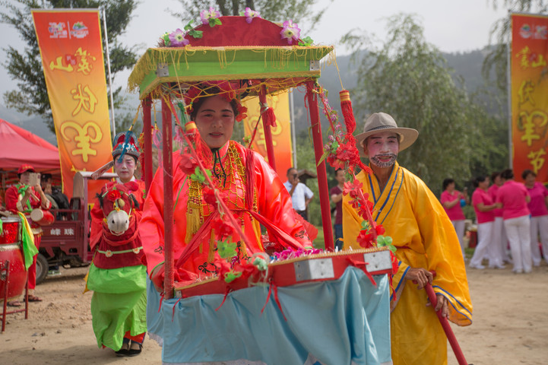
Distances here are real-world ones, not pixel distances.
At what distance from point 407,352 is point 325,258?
1.38 metres

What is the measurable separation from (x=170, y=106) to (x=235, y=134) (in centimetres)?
1418

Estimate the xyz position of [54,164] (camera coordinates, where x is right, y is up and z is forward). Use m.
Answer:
(-5.10, 0.42, 11.58)

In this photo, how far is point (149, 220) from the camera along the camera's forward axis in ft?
9.30

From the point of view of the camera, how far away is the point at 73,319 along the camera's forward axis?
6.81m

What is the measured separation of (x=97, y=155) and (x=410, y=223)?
7.81m

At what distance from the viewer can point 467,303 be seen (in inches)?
120

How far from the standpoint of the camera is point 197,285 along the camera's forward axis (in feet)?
7.95

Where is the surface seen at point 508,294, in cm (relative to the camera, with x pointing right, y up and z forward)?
(357, -170, 769)

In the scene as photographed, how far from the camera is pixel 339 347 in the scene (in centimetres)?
209

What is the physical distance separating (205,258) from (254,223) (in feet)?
1.17

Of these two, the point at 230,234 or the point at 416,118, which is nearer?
the point at 230,234

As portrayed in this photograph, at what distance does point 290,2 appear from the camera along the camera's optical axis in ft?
52.4

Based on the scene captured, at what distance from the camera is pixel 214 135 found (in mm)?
2953

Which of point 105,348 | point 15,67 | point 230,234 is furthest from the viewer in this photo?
point 15,67

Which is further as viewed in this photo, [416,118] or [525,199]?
[416,118]

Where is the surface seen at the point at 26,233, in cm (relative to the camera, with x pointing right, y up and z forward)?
(-304, -63, 614)

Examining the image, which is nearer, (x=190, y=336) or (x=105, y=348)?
(x=190, y=336)

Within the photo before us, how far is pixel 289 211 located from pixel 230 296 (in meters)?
0.88

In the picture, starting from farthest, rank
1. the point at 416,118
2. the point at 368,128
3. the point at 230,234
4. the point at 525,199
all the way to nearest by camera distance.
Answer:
the point at 416,118 > the point at 525,199 > the point at 368,128 > the point at 230,234

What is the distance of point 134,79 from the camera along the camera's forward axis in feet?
9.01

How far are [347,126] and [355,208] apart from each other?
0.62 m

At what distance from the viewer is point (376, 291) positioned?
7.19 feet
